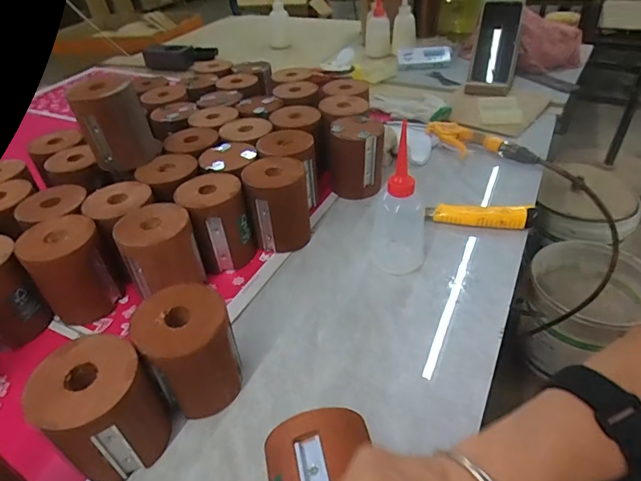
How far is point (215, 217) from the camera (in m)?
0.518
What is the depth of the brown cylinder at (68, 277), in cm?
50.6
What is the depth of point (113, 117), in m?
0.530
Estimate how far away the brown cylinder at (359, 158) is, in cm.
66.5
